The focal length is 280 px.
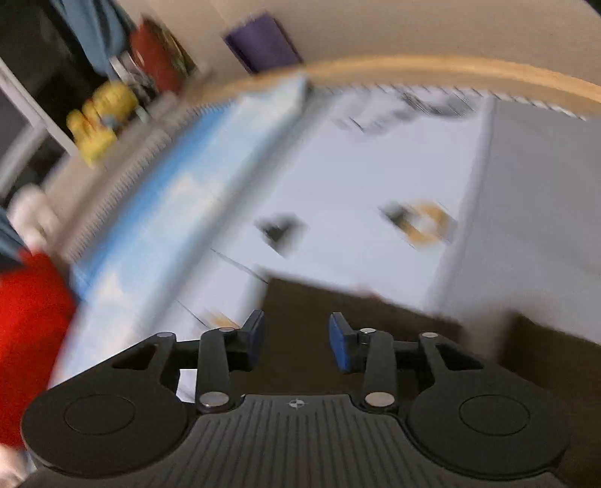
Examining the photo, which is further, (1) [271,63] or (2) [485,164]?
(1) [271,63]

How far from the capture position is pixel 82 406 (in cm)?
4.3

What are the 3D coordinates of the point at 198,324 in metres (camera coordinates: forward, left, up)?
(0.361, 0.140, -0.097)

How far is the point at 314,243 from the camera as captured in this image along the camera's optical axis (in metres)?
0.346

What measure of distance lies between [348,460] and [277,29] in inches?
47.26

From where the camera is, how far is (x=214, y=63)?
3.215 feet

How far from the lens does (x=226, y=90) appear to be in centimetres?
85.3

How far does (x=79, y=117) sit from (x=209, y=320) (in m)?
1.184

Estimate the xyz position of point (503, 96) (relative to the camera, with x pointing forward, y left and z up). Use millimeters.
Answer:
(322, -339, 264)

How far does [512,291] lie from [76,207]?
4.118ft

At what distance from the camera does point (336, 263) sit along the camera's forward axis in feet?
1.035

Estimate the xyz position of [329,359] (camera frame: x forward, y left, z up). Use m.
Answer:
(0.235, -0.026, -0.092)

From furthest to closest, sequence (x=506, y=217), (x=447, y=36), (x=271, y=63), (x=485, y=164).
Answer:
(x=271, y=63) → (x=447, y=36) → (x=485, y=164) → (x=506, y=217)

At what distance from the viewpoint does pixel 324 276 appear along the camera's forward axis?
0.313m

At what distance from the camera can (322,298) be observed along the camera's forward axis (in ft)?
0.980

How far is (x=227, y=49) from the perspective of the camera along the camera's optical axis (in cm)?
90.0

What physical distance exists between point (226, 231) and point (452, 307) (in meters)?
0.348

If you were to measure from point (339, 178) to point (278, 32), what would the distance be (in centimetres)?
88.4

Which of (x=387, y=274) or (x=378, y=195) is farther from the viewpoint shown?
(x=378, y=195)

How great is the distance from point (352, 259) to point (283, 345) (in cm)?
12.0

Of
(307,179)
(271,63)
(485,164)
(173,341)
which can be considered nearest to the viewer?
(173,341)

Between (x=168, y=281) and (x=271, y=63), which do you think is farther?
(x=271, y=63)

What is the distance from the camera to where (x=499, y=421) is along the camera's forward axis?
0.137 ft
